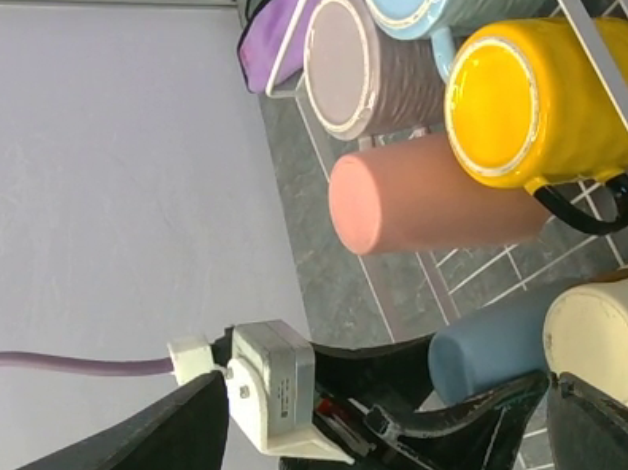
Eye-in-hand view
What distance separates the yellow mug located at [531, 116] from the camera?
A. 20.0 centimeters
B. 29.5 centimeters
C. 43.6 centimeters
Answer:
B.
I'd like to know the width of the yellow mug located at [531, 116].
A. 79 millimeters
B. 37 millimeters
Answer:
A.
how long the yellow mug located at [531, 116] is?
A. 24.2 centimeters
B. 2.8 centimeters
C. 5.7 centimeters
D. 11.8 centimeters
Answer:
D.
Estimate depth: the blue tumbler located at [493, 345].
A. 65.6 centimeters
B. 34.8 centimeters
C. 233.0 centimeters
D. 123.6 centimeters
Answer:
B.
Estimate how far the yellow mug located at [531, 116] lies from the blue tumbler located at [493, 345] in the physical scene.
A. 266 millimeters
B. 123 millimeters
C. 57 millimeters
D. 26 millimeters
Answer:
B.
